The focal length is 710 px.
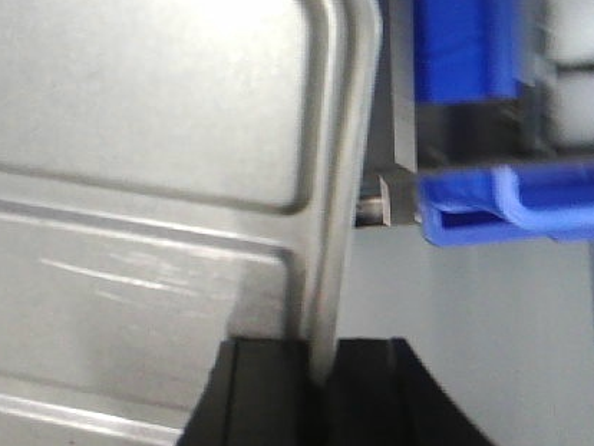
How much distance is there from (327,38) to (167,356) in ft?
0.228

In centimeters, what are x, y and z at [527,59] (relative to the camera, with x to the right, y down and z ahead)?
(9.6, -6.8, 29.2)

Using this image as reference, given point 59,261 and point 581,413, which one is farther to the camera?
point 581,413

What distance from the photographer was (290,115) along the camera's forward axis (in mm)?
124

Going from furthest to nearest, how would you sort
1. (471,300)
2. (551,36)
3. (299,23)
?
(471,300) → (551,36) → (299,23)

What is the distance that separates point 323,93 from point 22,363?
0.086m

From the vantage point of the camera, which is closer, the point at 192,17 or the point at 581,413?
the point at 192,17

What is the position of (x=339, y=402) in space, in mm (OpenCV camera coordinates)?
(6, 24, 95)

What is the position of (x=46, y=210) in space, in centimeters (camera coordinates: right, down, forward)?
(-4.9, -0.3, 13.9)

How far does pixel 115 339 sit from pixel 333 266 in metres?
0.051

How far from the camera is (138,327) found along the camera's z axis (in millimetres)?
142

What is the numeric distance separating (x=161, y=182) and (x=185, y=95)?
0.017 meters

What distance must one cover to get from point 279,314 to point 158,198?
32 millimetres

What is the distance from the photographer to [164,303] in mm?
138

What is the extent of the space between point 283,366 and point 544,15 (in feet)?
0.771

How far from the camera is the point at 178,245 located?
134mm

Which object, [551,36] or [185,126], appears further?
[551,36]

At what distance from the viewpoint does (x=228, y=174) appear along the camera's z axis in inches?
5.07

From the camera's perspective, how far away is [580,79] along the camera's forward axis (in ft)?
0.936

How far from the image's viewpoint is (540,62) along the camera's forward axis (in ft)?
0.945

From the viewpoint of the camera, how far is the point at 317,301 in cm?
12.0

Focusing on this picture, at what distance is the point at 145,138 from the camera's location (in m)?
0.131

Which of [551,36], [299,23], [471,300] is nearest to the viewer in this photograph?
[299,23]
